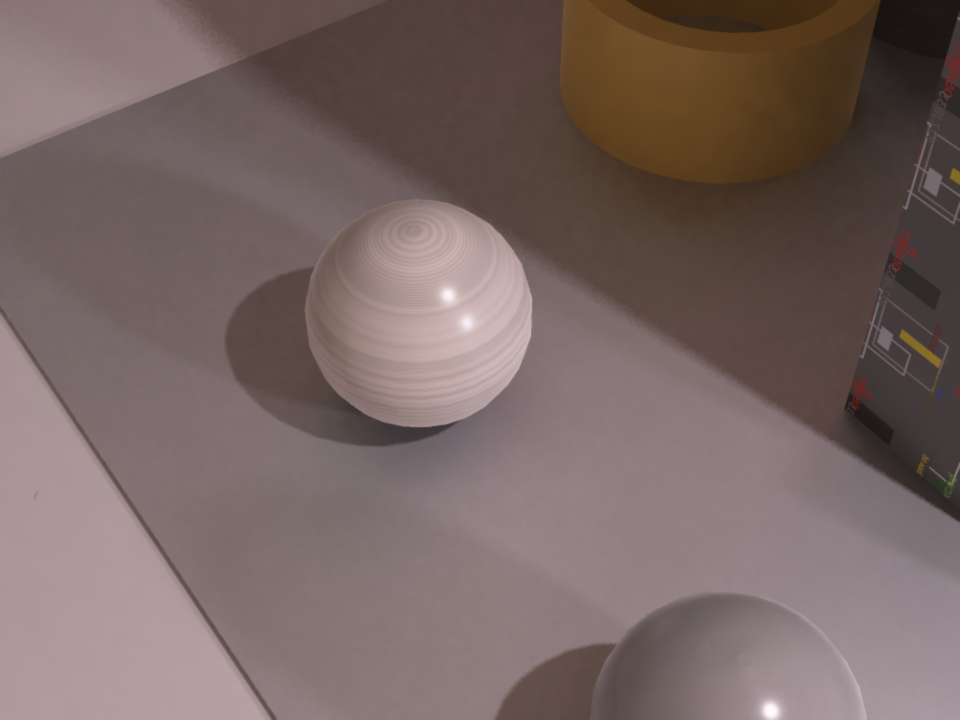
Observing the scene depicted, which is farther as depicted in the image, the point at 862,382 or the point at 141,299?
the point at 141,299

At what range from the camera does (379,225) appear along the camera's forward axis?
0.345 metres

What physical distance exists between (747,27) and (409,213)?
19.3 cm

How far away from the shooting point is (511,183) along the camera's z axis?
17.18 inches

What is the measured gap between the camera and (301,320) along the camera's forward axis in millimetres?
400

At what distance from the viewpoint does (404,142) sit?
0.449m

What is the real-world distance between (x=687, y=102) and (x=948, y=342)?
0.119 metres

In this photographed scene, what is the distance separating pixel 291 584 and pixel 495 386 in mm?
68

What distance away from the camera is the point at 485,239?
1.139 feet

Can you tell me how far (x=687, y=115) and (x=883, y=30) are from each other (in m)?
0.103

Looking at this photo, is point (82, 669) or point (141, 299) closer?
point (82, 669)

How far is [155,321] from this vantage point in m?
0.400

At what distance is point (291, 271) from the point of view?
0.412 metres

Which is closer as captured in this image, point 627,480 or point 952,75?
point 952,75

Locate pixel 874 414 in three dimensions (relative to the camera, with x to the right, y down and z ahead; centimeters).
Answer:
(10.0, 1.4, 36.7)

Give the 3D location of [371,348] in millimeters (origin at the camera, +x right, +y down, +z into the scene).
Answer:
(-25, -3, 337)

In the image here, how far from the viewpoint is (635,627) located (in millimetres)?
288
